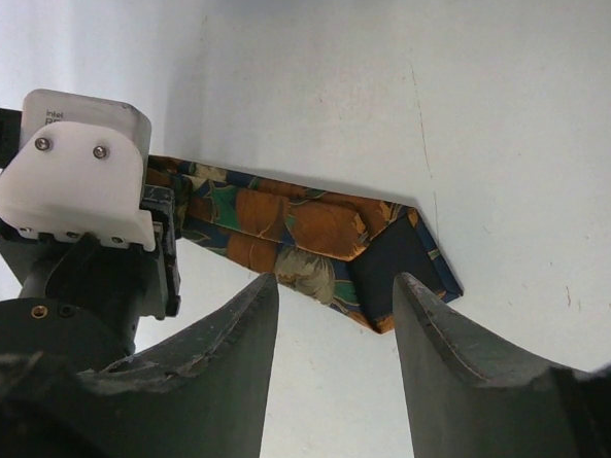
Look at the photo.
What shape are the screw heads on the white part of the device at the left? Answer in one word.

Round

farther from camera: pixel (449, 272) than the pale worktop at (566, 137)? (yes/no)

Yes

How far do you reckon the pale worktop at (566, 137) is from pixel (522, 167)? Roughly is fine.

24 millimeters

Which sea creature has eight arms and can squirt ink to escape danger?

An octopus

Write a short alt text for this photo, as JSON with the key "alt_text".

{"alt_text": "View from a robot's wrist of a black gripper above a patterned item on a pale surface"}

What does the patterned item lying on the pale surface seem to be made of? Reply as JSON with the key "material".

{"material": "fabric"}

